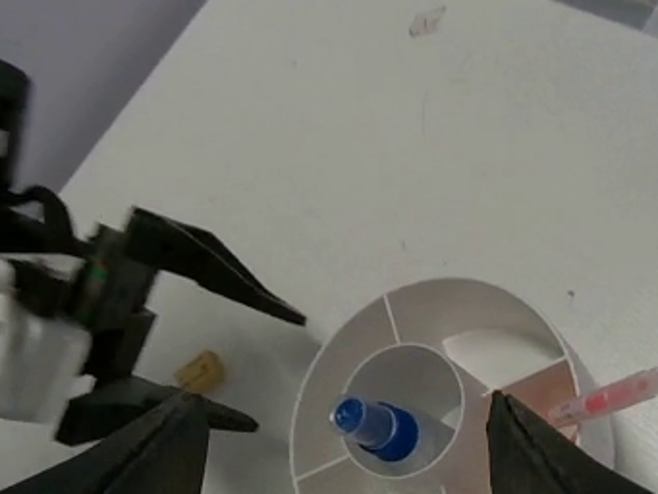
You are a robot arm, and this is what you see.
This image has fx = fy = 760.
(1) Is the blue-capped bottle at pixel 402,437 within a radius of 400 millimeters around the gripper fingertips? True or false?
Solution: true
